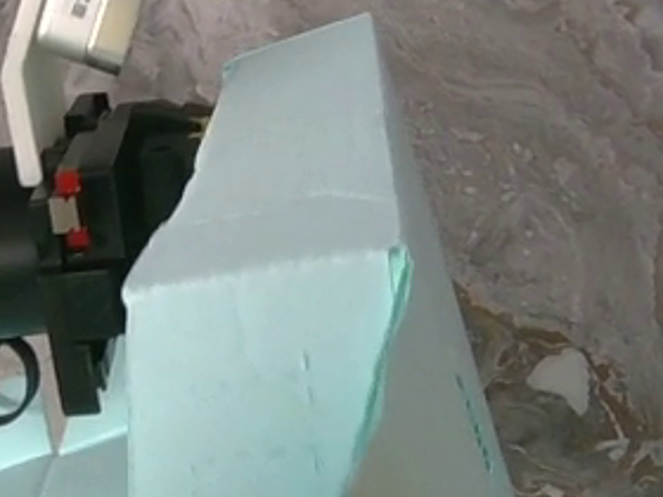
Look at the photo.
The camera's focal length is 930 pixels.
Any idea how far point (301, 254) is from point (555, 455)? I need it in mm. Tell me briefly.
Straight line: 208 mm.
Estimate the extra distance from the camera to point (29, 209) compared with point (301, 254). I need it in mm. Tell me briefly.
Close to 123 mm.
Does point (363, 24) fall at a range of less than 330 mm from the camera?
yep
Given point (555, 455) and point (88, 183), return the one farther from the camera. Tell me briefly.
I think point (555, 455).
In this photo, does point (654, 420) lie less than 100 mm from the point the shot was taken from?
nope
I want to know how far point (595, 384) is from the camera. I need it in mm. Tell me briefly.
Around 307 mm.
